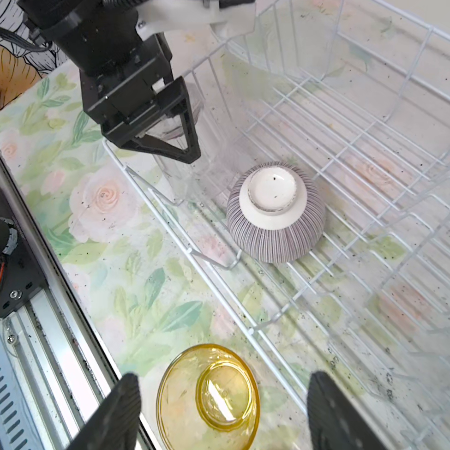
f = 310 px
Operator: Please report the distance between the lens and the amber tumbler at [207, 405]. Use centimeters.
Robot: 32 cm
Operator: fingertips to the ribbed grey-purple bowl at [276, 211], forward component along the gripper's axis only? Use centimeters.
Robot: 21 cm
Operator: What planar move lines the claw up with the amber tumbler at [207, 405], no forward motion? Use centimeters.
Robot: left: 1 cm; down: 23 cm
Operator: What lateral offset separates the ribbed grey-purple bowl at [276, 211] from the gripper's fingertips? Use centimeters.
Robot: right: 6 cm
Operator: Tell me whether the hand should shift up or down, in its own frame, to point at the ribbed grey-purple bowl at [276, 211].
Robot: down
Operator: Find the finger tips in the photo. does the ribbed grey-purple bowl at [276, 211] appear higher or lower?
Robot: higher
